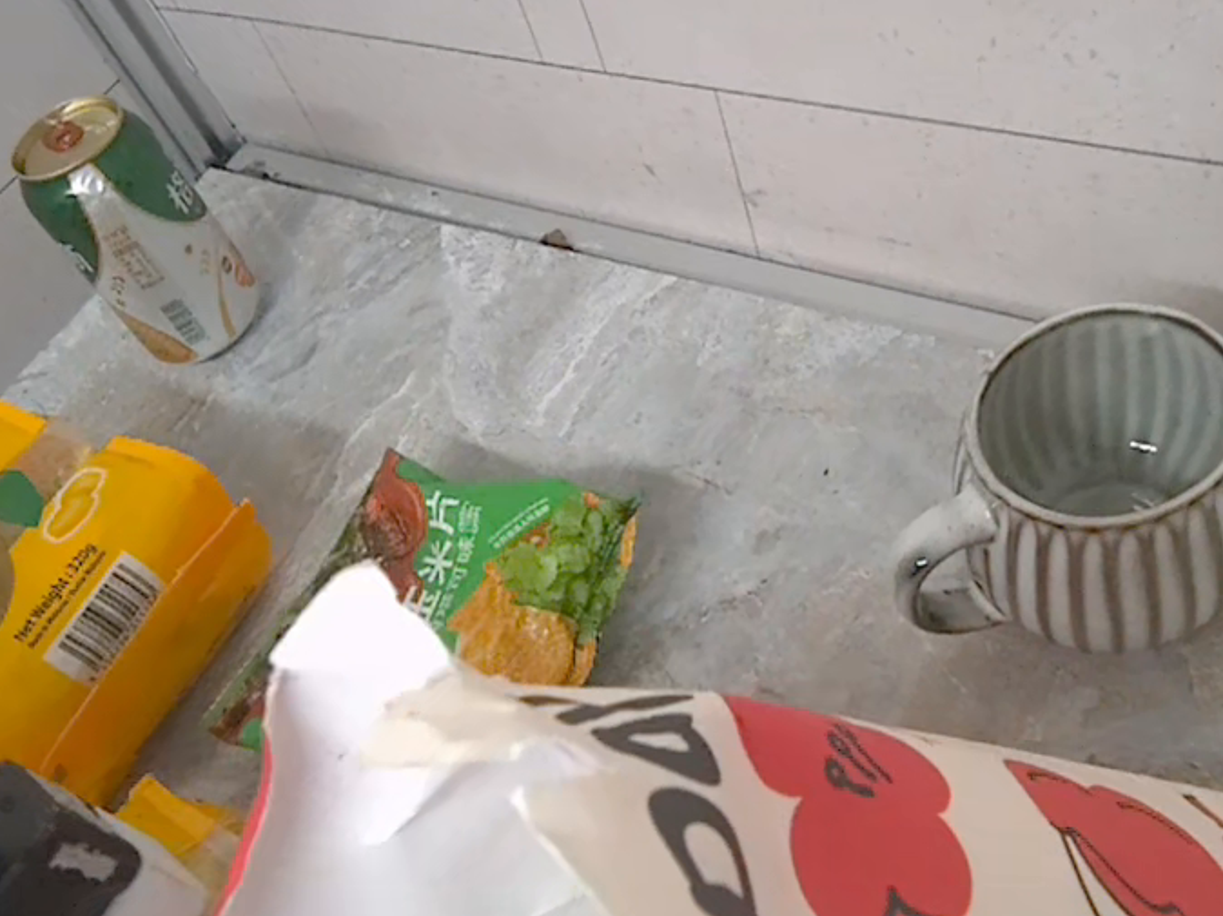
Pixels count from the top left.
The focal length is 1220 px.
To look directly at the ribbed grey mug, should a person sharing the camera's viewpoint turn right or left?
right
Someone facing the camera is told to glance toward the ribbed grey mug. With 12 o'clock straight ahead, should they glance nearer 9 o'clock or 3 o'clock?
9 o'clock
